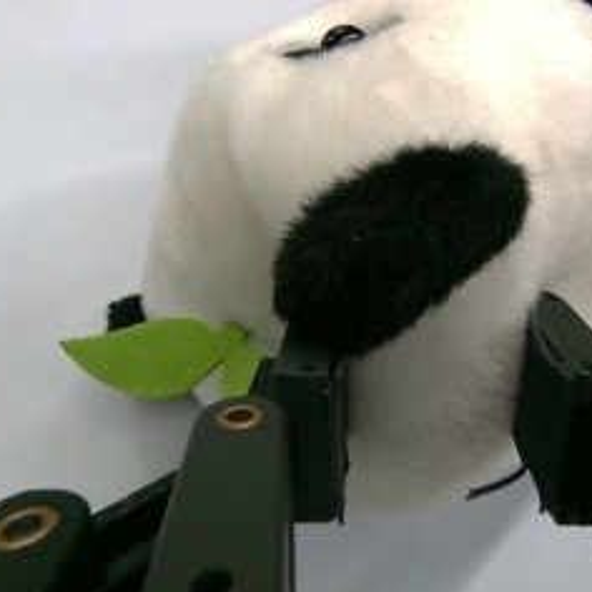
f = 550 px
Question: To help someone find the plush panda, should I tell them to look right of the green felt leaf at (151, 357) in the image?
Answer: Yes.

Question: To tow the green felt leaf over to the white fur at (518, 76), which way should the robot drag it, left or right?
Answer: Right.

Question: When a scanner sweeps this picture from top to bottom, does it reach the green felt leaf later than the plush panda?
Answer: Yes.

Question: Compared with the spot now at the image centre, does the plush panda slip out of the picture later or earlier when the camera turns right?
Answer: Later.

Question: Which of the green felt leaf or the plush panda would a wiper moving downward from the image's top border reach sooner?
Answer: The plush panda.

